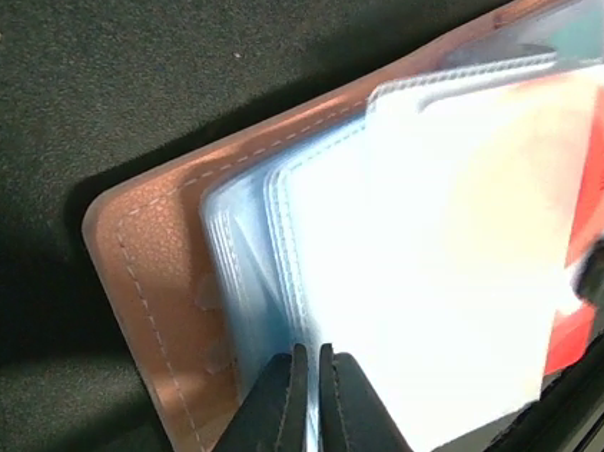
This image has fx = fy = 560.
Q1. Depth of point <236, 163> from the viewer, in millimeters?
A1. 81

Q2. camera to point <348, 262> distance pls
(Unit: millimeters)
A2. 92

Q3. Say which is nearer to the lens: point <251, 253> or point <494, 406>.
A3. point <251, 253>

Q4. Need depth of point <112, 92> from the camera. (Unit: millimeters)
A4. 71

